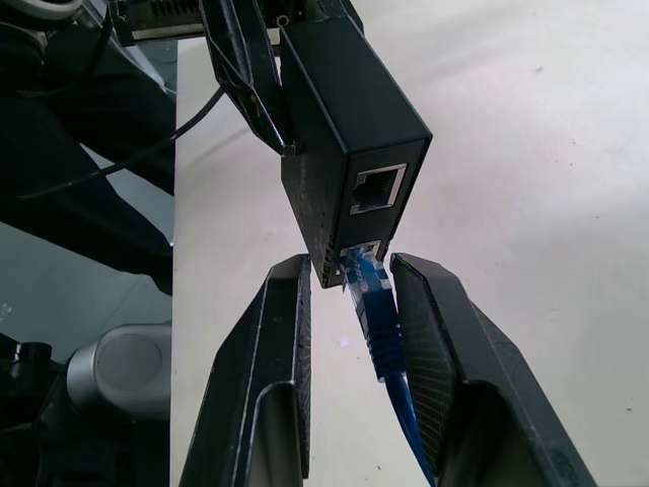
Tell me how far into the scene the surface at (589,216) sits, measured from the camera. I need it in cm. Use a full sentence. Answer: The surface at (589,216) lies at roughly 18.4 centimeters from the camera.
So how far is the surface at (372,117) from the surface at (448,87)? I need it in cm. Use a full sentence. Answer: The estimated distance from the surface at (448,87) to the surface at (372,117) is 20.0 centimeters.
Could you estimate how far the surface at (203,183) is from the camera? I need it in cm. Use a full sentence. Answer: In camera coordinates, the surface at (203,183) has a depth of 27.5 centimeters.
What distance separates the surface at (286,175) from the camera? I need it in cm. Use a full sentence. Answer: The camera depth at the surface at (286,175) is 11.7 centimeters.
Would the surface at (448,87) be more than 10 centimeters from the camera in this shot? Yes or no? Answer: yes
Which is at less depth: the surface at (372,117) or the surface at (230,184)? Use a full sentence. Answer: In the depth comparison of the surface at (372,117) and the surface at (230,184), the closer one is the surface at (372,117).
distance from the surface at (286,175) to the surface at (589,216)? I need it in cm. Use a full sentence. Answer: The direct distance between the surface at (286,175) and the surface at (589,216) works out to 15.1 centimeters.
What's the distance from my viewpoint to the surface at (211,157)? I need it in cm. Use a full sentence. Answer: From the viewpoint of this photo, the surface at (211,157) is 28.5 centimeters away.
